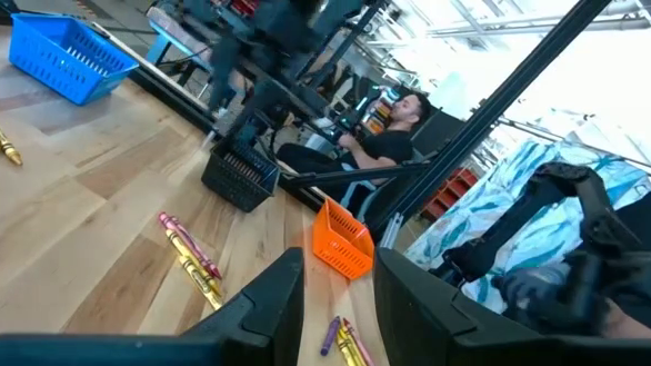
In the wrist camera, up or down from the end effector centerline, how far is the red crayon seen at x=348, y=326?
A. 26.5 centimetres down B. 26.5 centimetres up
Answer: A.
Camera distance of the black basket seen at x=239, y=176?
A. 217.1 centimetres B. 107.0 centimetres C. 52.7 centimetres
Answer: C.
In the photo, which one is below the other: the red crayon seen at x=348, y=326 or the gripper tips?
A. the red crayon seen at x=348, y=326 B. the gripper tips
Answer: A.
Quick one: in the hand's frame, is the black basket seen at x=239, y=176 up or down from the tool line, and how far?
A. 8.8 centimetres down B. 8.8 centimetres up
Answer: A.
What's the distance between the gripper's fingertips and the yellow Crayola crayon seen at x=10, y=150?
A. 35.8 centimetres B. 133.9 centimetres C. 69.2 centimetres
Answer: A.
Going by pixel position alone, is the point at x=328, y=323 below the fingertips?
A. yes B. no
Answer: A.
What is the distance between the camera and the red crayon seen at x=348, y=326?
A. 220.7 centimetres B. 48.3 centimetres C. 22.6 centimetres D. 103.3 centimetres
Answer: B.
